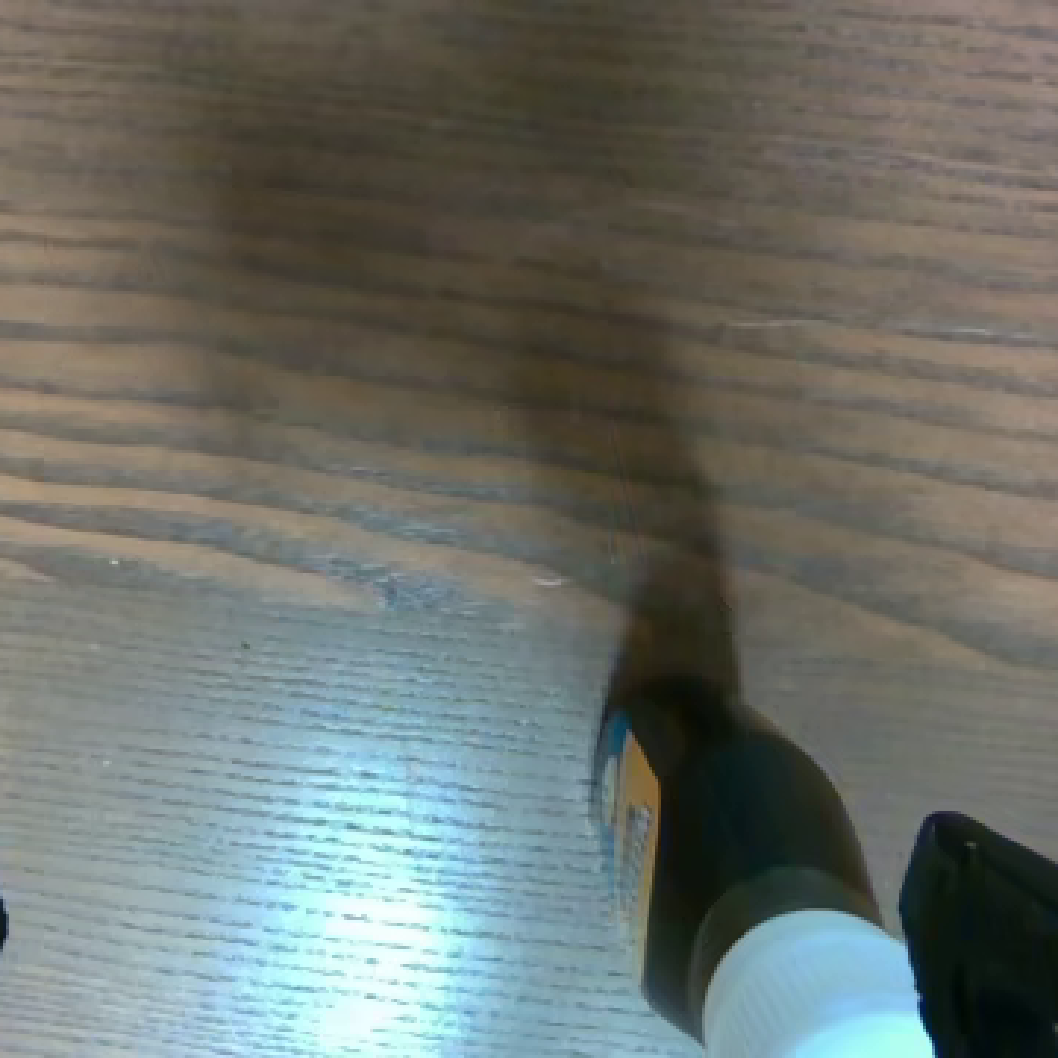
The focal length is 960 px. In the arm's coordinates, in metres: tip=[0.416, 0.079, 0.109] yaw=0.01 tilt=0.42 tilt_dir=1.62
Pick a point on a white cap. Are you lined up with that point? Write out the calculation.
White cap: at (815, 985)
Going straight down, the gripper lands at: (434, 659)
Gap right in the picture: about 0.045 m
Gap up in the picture: about -0.017 m
Picture right, in the arm's axes = (cos(yaw), sin(yaw)) = (cos(0.01), sin(0.01)) = (1.000, 0.010)
Picture up, in the arm's axes = (-sin(yaw), cos(yaw)) = (-0.010, 1.000)
Move = gap right * picture right + gap up * picture up = 0.045 * (1.000, 0.010) + (-0.017) * (-0.010, 1.000) = (0.045, -0.017) m
Target = tip + move = (0.416, 0.079) + (0.045, -0.017) = (0.461, 0.062) m
Length of the move = sqrt(0.045^2 + (-0.017)^2) = 0.048 m
Lined up (within 0.02 m)? 0.048 >= 0.02, so no
